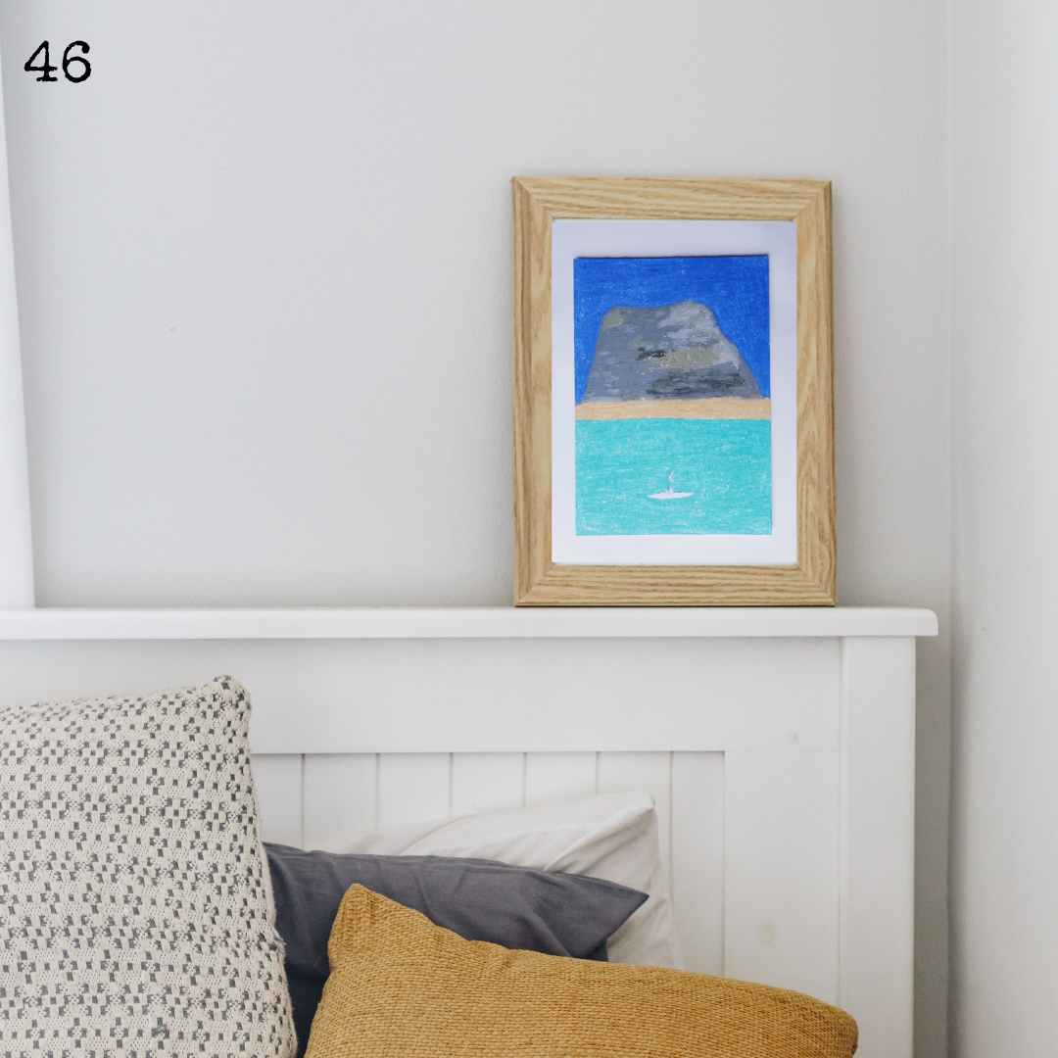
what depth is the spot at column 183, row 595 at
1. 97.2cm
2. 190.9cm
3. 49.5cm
1.
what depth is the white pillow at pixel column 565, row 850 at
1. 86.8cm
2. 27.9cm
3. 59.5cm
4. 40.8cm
1.
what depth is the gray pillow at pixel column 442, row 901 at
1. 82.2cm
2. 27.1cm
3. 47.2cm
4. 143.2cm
1.
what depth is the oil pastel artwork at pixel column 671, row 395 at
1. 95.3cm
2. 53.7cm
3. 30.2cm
1.
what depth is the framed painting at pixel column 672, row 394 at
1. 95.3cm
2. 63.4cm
1.
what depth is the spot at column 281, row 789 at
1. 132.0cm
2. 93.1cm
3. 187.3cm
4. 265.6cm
2.
